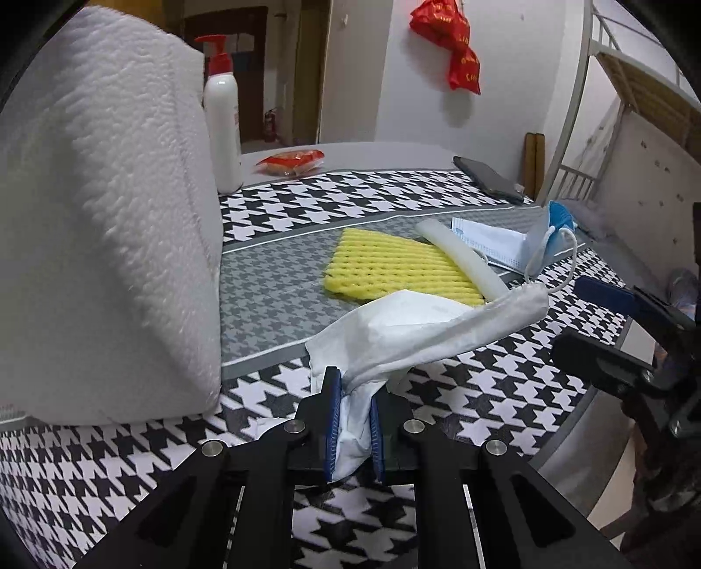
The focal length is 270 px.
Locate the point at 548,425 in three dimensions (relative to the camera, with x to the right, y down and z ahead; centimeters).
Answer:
(12.1, 7.4, 12.2)

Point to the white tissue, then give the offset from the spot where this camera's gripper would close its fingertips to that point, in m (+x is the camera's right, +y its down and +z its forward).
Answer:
[421,326], offset (0.026, -0.027, -0.031)

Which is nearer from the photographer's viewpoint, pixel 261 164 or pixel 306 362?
pixel 306 362

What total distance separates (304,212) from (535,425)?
10.15 inches

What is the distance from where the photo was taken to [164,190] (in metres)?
0.07

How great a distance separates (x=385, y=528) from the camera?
8.8 cm

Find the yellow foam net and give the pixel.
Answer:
[397, 266]

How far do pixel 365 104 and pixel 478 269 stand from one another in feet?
4.56

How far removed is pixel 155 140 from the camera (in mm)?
59

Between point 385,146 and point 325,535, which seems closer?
point 325,535

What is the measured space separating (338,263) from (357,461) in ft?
0.40

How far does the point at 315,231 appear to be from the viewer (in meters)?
0.23

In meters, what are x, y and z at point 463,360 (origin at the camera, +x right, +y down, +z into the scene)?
(0.067, 0.034, 0.152)

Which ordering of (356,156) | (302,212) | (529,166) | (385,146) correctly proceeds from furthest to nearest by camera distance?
(529,166) > (385,146) > (356,156) > (302,212)

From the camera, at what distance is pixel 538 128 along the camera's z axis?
1.43 metres

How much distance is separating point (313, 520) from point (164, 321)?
10.0cm

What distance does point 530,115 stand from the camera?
4.315 ft

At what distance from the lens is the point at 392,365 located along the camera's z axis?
97 millimetres

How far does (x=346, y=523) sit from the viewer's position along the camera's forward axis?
3.50 inches
